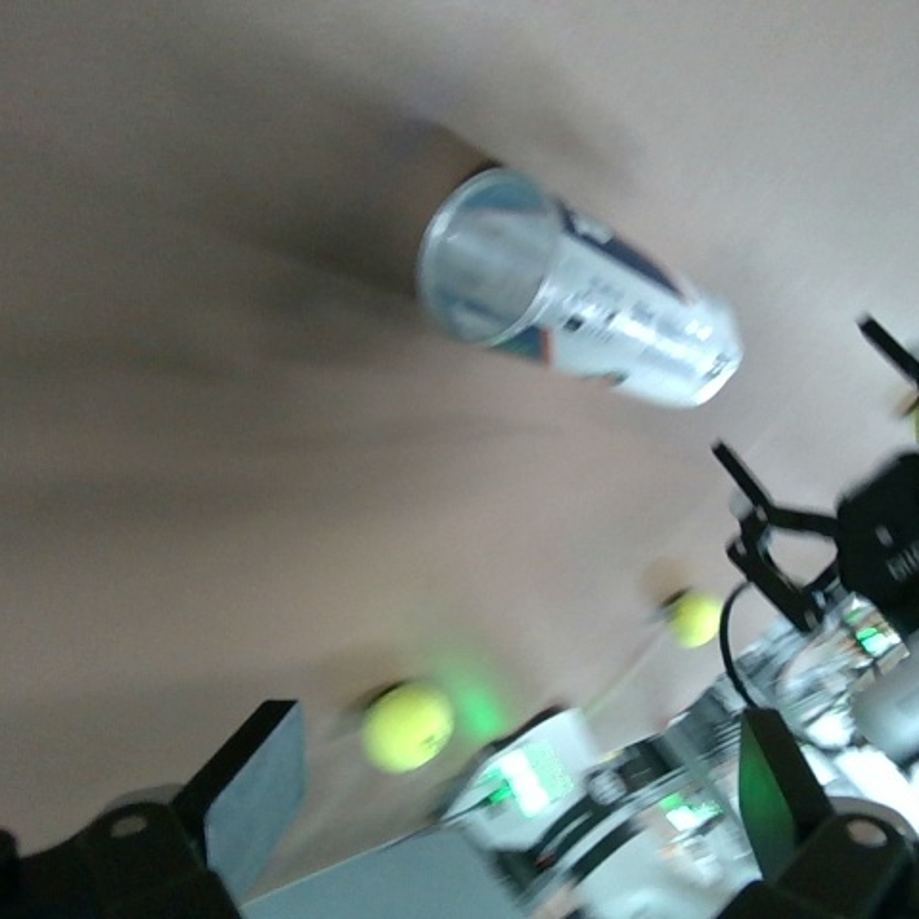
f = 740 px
**How far does the can at [521, 276] sit from the gripper fingertips? In m, please. Number only.**
0.205

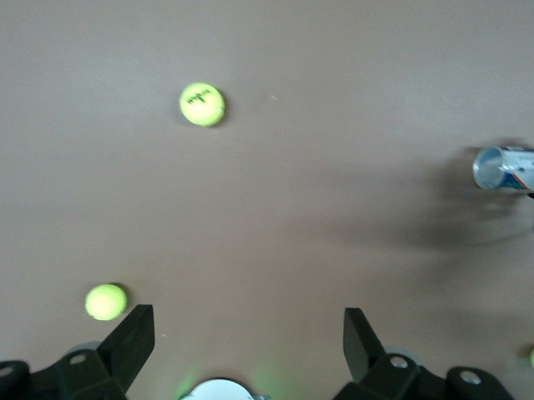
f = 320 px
**How far does the tennis ball at [201, 100] sit from the gripper fingertips? In m, please. Number only.**
0.433

